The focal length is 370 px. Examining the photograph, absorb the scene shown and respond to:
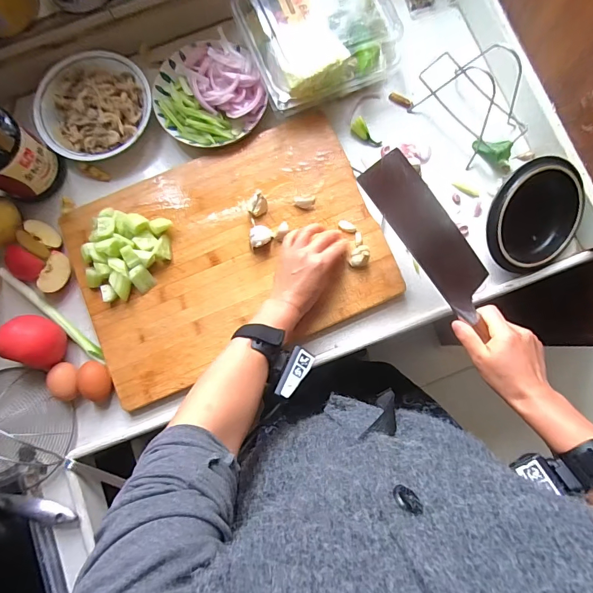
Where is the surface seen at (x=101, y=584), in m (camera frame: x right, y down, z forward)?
(-0.108, 0.160, 0.206)

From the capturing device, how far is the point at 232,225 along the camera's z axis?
55.8 centimetres

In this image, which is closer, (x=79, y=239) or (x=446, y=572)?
(x=446, y=572)

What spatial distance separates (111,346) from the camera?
1.751 ft

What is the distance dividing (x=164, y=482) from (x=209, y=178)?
429 mm

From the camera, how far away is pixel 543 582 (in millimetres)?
181

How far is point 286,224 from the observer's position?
0.542 metres

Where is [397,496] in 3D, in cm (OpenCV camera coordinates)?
(6.1, 12.1, 22.5)

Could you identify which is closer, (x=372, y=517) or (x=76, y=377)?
(x=372, y=517)

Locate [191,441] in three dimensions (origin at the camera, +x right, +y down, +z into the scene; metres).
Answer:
(-0.087, 0.121, 0.309)

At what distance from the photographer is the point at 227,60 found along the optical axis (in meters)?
0.547

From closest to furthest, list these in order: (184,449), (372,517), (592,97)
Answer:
(372,517), (184,449), (592,97)

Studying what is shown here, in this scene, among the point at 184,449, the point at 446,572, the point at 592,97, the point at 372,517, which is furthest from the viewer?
the point at 592,97

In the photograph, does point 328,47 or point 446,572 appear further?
point 328,47

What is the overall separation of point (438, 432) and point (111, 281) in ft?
1.509

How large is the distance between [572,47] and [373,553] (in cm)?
60.9

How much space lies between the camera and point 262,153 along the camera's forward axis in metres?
0.563

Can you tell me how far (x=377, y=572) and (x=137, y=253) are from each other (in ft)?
1.533

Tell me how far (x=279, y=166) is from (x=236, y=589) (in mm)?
509

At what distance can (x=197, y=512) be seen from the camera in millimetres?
253

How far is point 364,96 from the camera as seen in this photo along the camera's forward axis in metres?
0.587

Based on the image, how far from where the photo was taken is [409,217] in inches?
17.33

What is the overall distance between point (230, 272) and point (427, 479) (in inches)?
14.97
